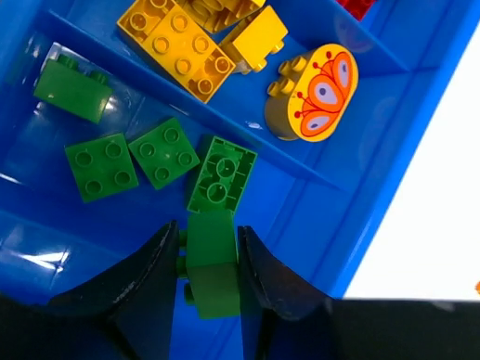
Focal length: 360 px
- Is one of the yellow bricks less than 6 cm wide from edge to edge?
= yes
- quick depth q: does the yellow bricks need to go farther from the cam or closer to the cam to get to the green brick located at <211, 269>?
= closer
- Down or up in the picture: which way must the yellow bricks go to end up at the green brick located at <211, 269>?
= down
